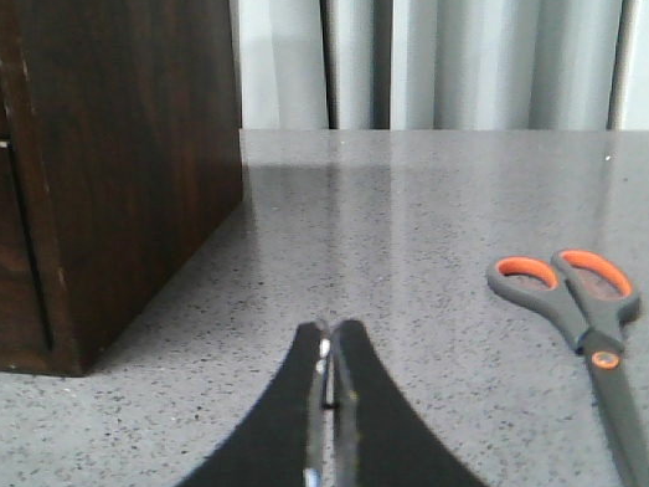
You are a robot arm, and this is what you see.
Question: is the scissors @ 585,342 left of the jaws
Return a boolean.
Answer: False

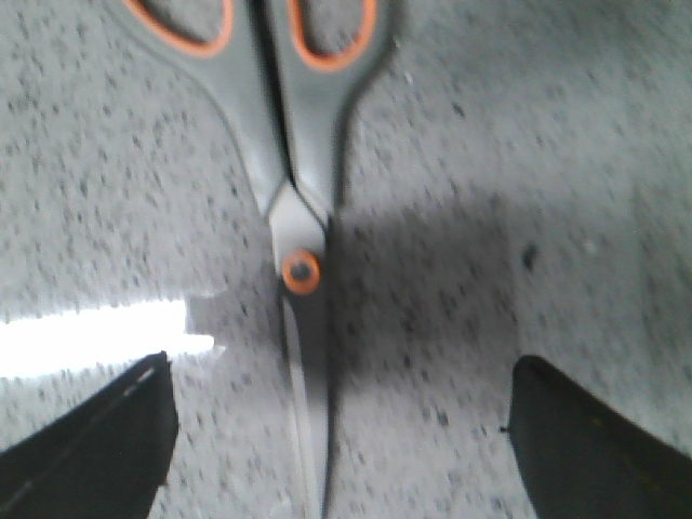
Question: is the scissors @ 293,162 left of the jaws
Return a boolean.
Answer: True

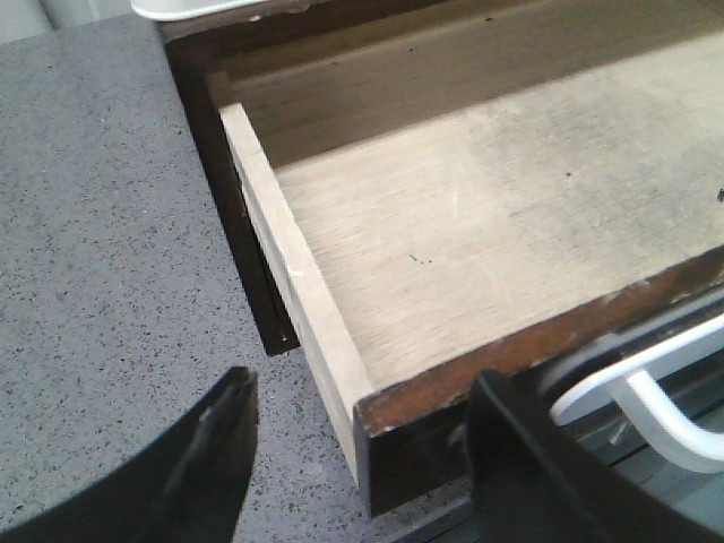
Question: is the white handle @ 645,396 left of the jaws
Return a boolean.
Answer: False

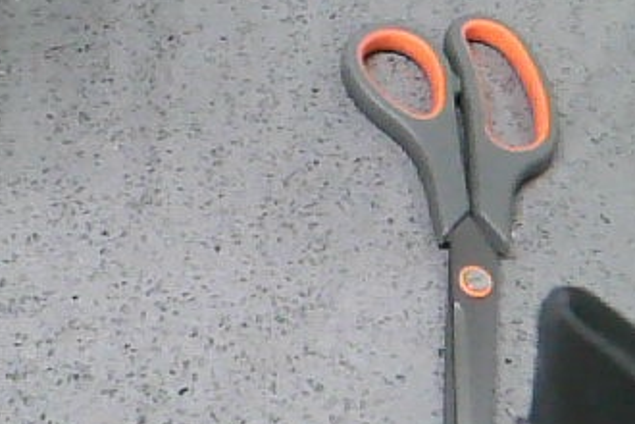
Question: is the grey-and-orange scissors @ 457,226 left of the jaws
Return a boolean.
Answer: False

